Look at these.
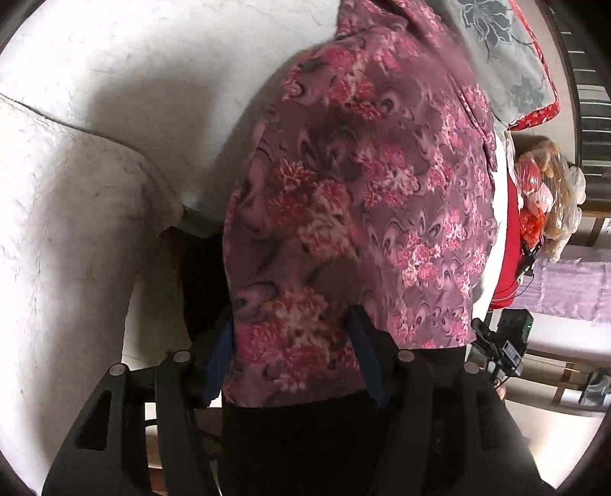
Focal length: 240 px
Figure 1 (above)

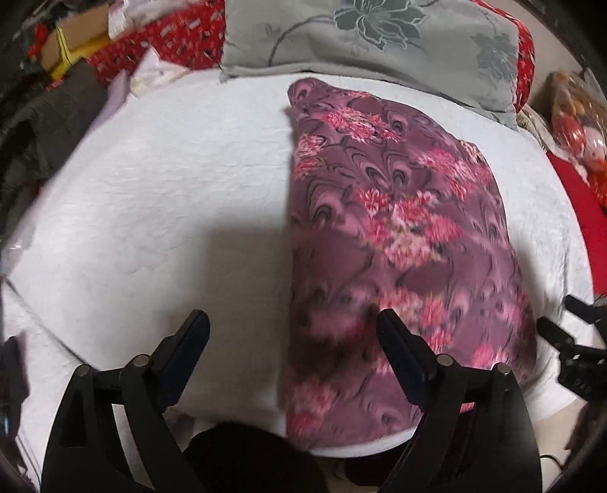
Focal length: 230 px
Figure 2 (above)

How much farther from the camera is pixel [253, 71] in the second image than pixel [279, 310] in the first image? 0.232m
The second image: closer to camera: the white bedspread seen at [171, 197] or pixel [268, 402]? pixel [268, 402]
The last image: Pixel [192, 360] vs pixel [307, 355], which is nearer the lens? pixel [192, 360]
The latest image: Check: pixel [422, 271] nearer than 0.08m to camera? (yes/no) no
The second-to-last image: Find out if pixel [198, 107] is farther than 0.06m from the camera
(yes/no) yes
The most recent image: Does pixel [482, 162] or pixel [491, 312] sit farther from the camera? pixel [482, 162]
